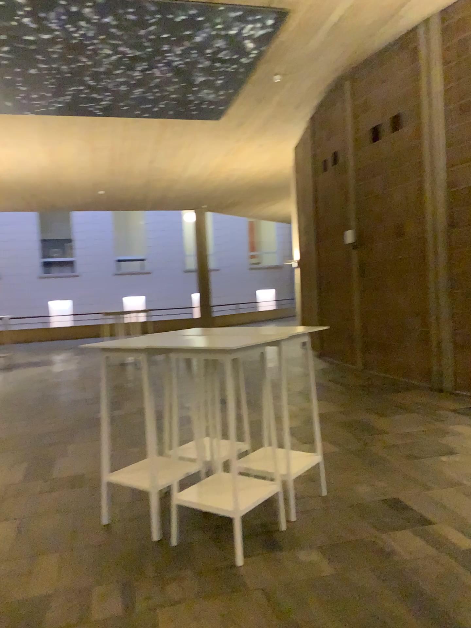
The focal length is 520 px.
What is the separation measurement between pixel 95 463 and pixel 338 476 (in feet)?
6.69

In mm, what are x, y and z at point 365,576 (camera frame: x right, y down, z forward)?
(652, 1340, 2594)

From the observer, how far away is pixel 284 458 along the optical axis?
346cm

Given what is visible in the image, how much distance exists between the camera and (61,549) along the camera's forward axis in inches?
120

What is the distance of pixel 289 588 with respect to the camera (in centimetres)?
253

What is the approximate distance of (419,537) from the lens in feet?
9.68

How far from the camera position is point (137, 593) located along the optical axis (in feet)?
8.39

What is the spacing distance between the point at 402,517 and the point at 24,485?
2.84 meters

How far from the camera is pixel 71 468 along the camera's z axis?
4379mm

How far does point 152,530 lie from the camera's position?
3.18 meters

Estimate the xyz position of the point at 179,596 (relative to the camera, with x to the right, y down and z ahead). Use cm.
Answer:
(-27, 140, 253)

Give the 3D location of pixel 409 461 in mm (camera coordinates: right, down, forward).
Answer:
(1404, 1234, 4176)

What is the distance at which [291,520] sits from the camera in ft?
10.7

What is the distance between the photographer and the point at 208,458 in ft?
12.0
